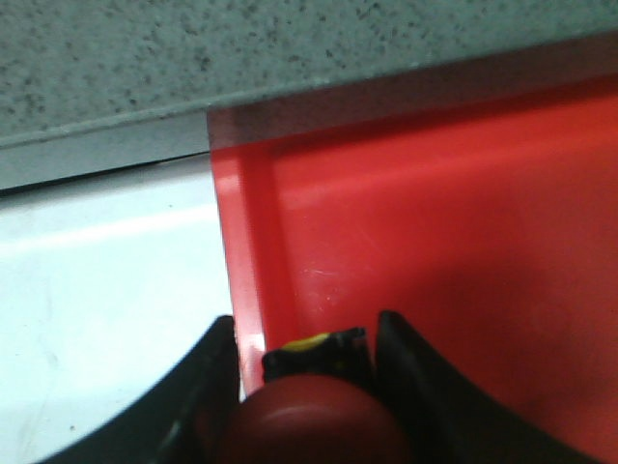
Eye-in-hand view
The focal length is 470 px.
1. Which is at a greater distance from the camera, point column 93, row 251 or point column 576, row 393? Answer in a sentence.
As for point column 93, row 251 and point column 576, row 393, the farther away is point column 93, row 251.
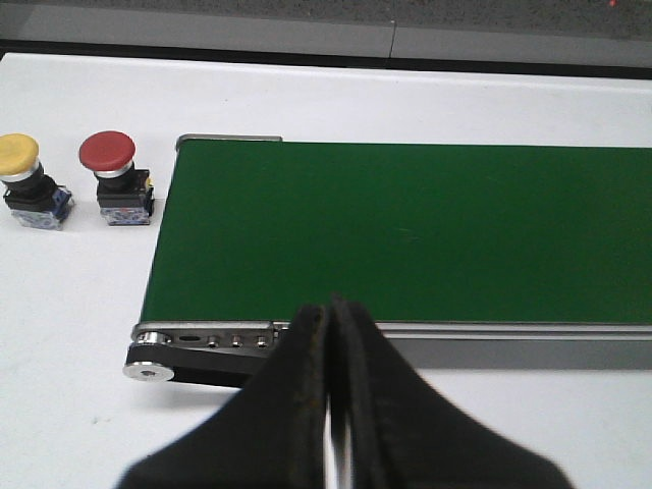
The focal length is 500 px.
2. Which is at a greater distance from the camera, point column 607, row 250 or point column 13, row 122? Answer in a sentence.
As for point column 607, row 250 and point column 13, row 122, the farther away is point column 13, row 122.
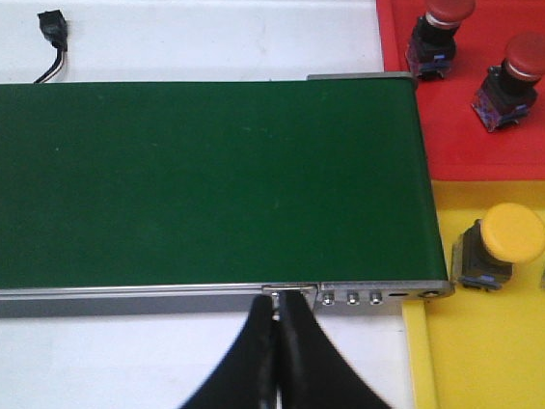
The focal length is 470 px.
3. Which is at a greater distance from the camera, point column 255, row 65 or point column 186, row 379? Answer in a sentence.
As for point column 255, row 65 and point column 186, row 379, the farther away is point column 255, row 65.
